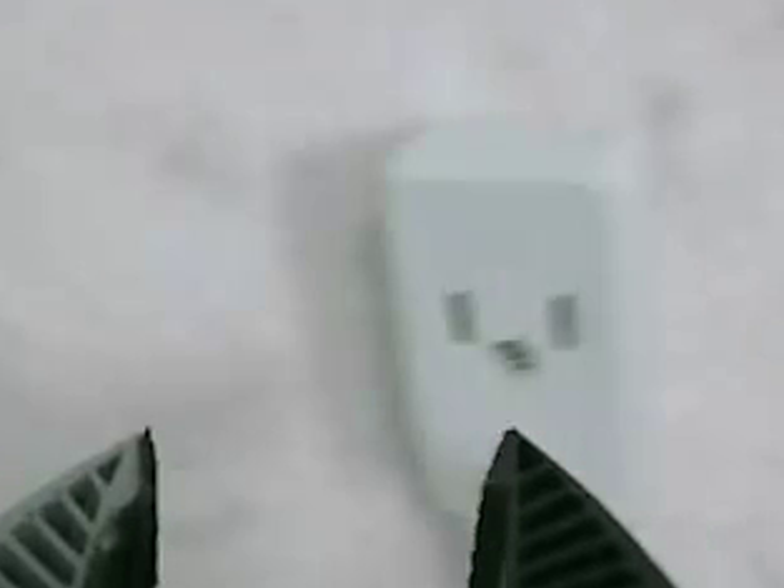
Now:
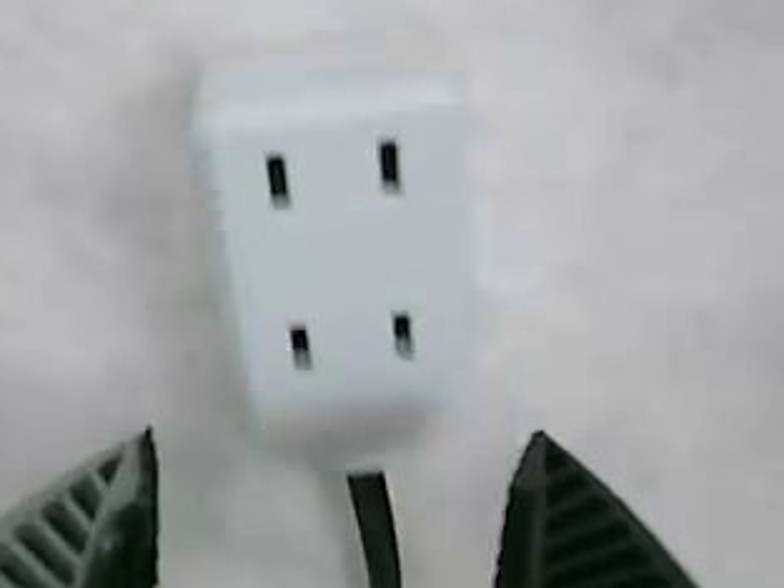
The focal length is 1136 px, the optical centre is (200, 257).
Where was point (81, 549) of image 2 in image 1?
on the gripper
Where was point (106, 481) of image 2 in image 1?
on the gripper
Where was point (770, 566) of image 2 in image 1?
out of view
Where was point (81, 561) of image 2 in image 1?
on the gripper
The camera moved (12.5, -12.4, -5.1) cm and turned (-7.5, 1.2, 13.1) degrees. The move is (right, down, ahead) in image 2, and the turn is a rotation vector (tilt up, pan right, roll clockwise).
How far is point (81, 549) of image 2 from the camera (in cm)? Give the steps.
Match in image 1: it moves with the camera, so can't triangulate
Depth ≈ 11.2 cm
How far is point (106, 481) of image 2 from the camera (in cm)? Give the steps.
Match in image 1: it moves with the camera, so can't triangulate
Depth ≈ 12.2 cm
